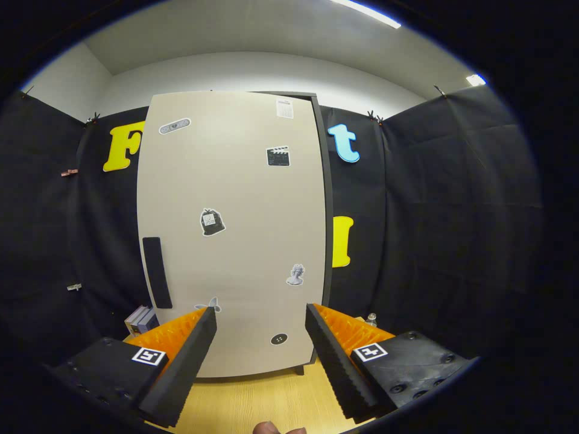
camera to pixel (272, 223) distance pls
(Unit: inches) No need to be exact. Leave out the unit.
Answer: 14
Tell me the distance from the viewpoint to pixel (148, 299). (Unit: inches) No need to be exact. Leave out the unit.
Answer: 28
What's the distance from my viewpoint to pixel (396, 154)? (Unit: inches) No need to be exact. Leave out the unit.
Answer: 42
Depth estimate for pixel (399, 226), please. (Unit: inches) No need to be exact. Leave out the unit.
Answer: 42
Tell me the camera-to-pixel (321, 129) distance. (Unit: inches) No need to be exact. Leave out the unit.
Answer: 16
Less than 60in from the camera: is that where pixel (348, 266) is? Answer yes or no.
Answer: yes
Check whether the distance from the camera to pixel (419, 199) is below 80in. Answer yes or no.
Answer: yes
